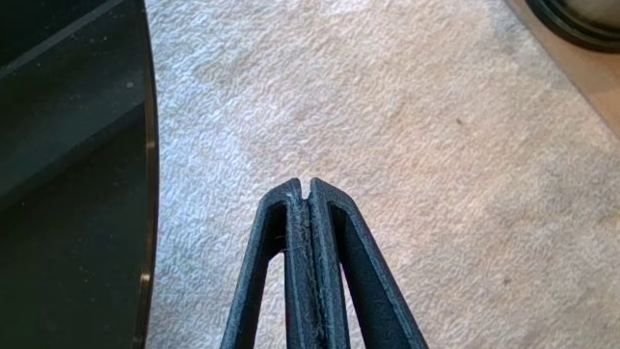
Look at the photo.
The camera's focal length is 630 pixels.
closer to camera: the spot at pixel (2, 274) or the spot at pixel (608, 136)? The spot at pixel (2, 274)
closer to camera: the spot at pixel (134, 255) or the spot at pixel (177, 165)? The spot at pixel (134, 255)
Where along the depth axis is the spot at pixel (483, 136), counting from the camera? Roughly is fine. 77 cm
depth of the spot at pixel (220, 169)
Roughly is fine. 72 cm
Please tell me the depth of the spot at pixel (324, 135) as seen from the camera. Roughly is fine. 75 cm
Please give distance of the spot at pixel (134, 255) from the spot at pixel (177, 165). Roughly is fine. 48 cm
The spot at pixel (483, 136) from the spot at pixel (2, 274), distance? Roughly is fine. 63 cm
